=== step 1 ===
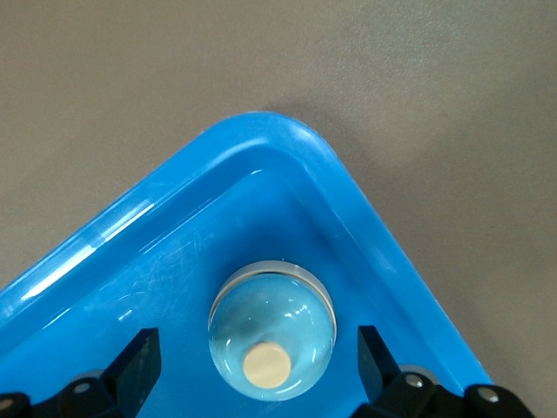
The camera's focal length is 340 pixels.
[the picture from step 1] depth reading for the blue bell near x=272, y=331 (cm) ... 14
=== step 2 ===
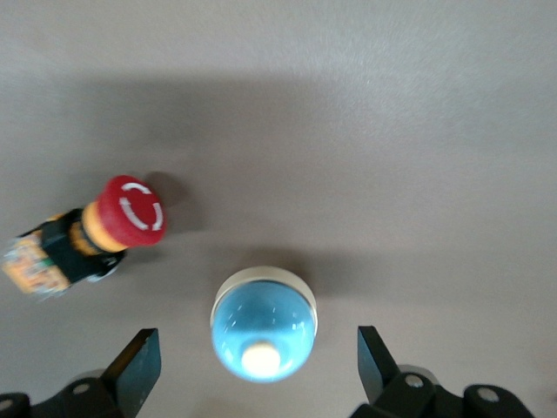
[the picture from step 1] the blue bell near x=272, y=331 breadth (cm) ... 6
